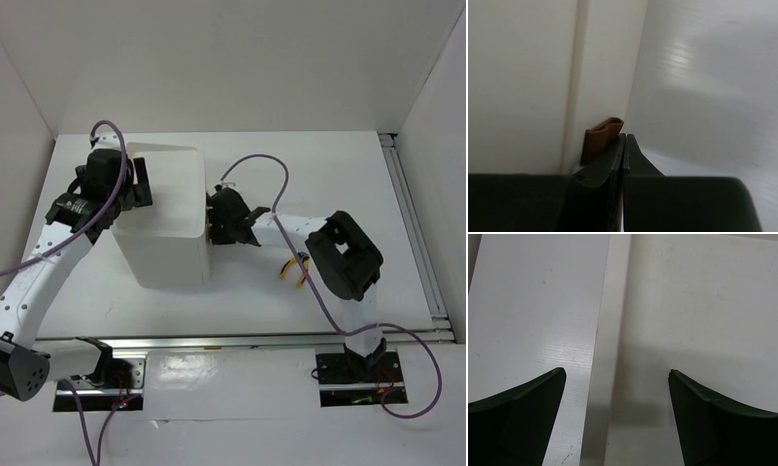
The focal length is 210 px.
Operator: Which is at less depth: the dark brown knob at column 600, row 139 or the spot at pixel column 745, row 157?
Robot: The dark brown knob at column 600, row 139
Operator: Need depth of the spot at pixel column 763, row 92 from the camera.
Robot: 12.8 centimeters
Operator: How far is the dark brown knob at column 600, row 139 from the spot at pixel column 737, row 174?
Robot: 10.1 centimeters
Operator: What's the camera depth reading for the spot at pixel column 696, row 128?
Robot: 14.8 centimeters
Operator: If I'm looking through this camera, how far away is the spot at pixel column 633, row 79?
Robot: 15.5 centimeters
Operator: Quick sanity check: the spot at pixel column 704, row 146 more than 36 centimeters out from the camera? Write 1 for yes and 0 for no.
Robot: 0
